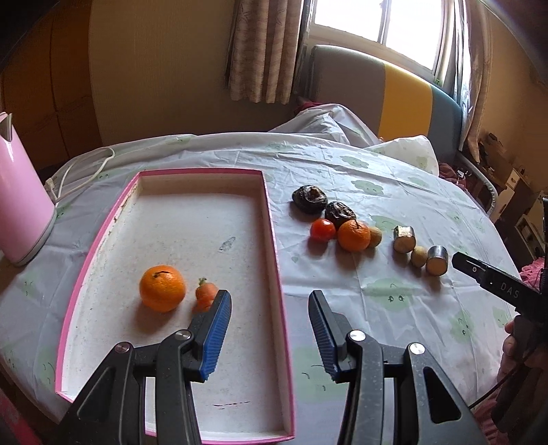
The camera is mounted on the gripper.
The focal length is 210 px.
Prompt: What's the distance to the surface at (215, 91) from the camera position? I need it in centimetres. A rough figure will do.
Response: Estimated at 96 centimetres.

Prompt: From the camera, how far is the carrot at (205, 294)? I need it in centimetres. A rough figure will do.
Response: 16 centimetres or so.

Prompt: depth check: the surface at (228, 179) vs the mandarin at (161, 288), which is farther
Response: Farther: the surface at (228, 179)

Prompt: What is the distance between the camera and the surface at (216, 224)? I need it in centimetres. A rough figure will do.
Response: Somewhere near 24 centimetres.

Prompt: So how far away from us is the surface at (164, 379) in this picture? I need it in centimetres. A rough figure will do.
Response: 5 centimetres.

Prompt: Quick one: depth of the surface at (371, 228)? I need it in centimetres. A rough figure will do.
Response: Roughly 24 centimetres from the viewpoint.

